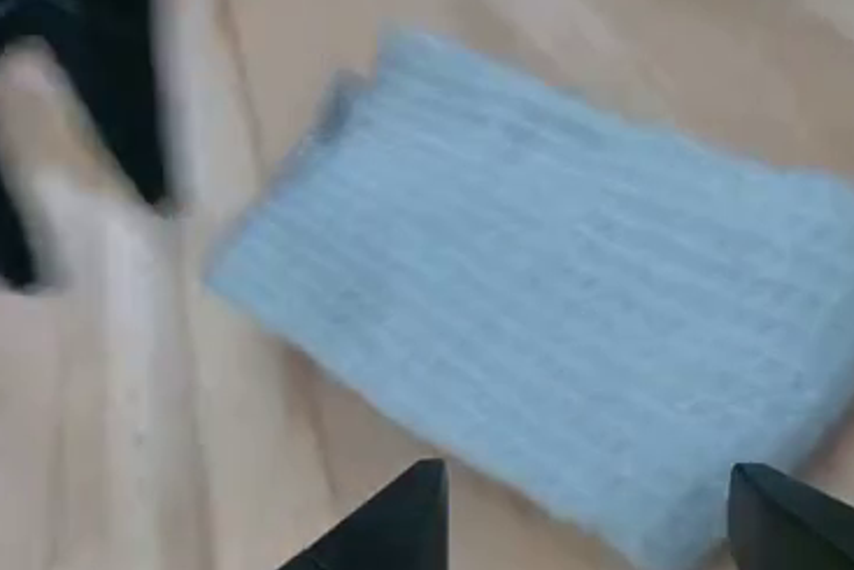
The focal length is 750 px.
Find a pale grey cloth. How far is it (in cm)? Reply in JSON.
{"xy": [606, 298], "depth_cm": 19.1}
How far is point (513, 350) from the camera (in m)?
0.20
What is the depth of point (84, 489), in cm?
27.8
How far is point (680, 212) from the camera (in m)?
0.19
